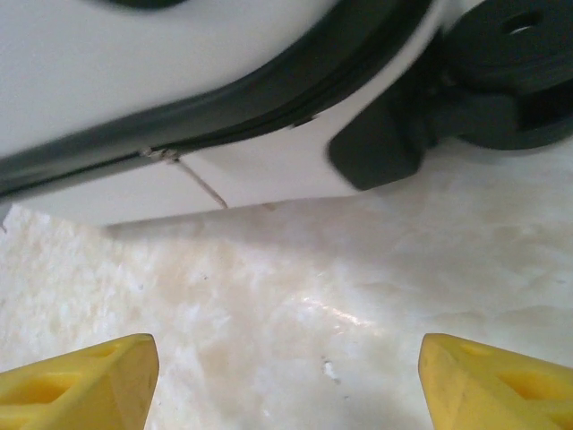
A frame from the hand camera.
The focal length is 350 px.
Prompt: Which is farther from the spot the photo was taken from, pixel (539, 340) or pixel (191, 227)?
Response: pixel (191, 227)

Prompt: Which is farther from the spot the photo was taken from, pixel (179, 237) or pixel (17, 159)?
Response: pixel (179, 237)

Prompt: Which is farther from the spot the photo was taken from, pixel (399, 270) or pixel (431, 364)?
Response: pixel (399, 270)

